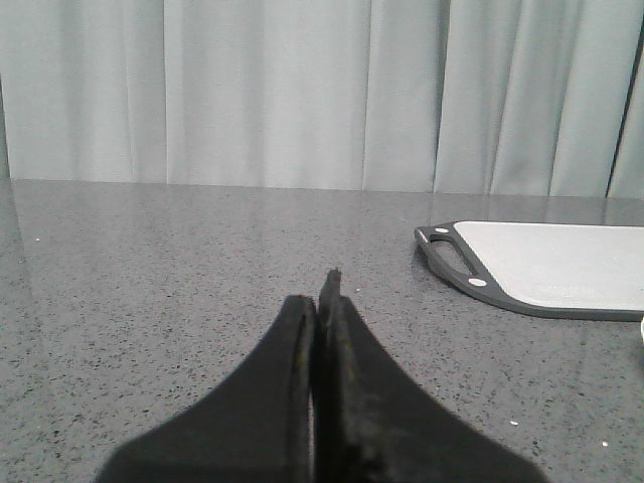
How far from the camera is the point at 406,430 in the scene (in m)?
0.06

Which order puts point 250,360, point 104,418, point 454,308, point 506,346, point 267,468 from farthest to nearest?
point 454,308 > point 506,346 > point 104,418 > point 250,360 > point 267,468

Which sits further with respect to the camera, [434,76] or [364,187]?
[364,187]

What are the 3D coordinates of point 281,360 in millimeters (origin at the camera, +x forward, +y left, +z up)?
(87, 7, -25)

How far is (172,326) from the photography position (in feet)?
1.18

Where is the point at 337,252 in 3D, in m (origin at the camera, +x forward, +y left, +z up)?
(0.520, -0.015, -0.035)

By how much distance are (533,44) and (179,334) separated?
66.2 centimetres

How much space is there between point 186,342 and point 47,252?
24.6 cm

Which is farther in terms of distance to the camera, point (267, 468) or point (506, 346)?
point (506, 346)

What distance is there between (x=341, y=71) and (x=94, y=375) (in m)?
0.57

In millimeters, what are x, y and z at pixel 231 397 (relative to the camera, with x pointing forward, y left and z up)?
(73, 13, -26)

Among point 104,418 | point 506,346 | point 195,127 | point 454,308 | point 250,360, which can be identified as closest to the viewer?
point 250,360

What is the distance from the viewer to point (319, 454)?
88 millimetres

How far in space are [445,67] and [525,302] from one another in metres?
0.45

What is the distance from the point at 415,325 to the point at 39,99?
67.9 cm

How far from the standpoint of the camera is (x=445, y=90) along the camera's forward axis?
0.75 metres

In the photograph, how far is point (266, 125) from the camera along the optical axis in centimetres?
76.8

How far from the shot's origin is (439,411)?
0.234 feet

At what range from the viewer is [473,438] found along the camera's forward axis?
0.06 metres

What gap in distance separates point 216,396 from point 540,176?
0.83 metres

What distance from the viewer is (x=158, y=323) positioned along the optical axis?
0.36 metres

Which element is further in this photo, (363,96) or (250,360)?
(363,96)

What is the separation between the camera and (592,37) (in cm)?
73.6
